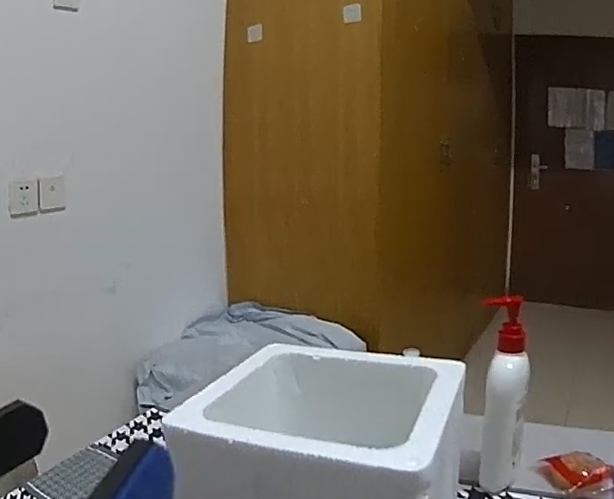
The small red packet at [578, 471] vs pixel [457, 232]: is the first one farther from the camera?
No
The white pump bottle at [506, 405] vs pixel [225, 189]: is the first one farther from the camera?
No
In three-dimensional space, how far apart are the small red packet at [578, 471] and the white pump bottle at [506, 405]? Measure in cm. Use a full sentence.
From the small red packet at [578, 471] to the white pump bottle at [506, 405] it is 11.3 cm.
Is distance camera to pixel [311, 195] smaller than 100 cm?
No
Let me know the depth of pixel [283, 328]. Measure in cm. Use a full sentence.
In camera coordinates, pixel [283, 328] has a depth of 164.9 cm.
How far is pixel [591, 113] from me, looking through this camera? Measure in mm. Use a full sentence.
Pixel [591, 113] has a depth from the camera of 3283 mm.
